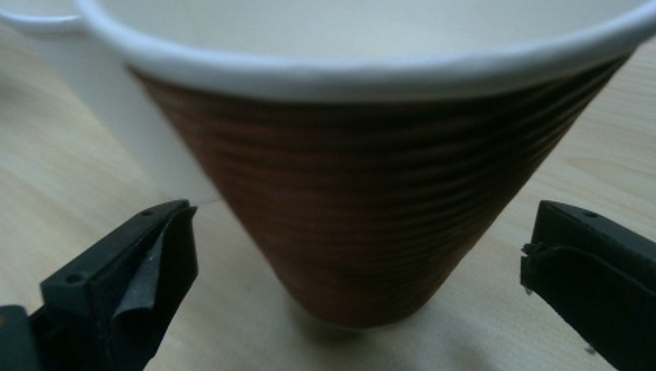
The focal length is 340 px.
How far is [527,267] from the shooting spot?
0.084 m

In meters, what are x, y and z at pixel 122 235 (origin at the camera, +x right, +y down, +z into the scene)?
(-0.041, 0.010, 0.067)

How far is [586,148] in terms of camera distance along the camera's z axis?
6.66 inches

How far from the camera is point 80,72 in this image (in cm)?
9.8

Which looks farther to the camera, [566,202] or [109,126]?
[566,202]

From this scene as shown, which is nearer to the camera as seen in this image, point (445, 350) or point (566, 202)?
point (445, 350)

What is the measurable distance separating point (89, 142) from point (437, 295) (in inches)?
8.15

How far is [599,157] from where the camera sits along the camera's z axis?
0.164 meters

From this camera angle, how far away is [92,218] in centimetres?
16.1

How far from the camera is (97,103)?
0.110m

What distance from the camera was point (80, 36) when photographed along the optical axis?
0.087 m

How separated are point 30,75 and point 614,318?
1.163 ft

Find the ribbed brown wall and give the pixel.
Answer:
[372, 210]

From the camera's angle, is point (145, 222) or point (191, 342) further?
point (191, 342)

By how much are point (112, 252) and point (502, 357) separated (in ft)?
0.390

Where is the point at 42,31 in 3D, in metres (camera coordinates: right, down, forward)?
(-0.074, -0.040, 0.087)

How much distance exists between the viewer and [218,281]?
13.6 centimetres
